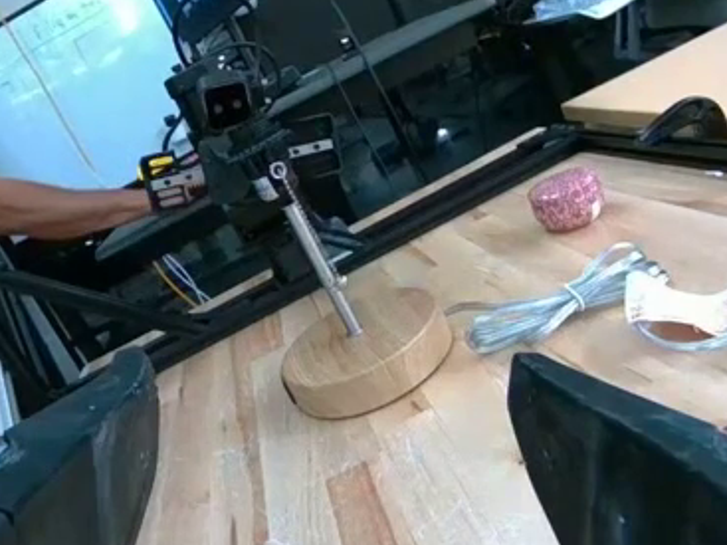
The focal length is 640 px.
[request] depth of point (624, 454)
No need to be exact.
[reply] Around 8 cm.
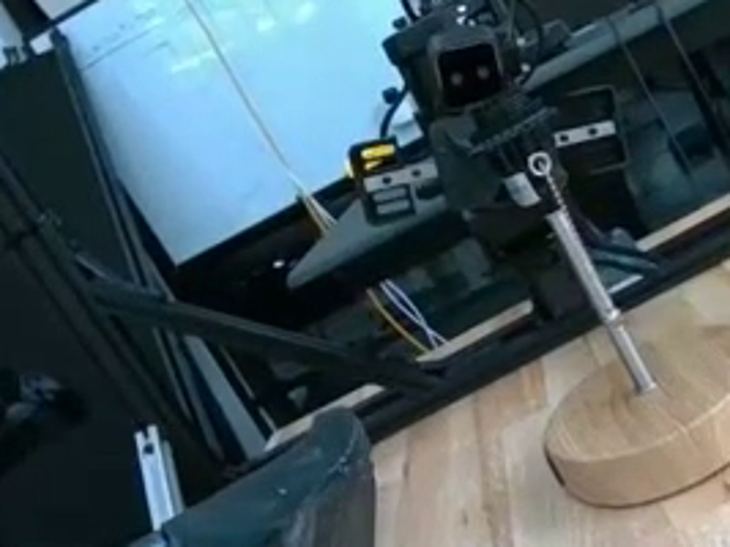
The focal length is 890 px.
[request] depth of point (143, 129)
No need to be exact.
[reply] Around 315 cm.
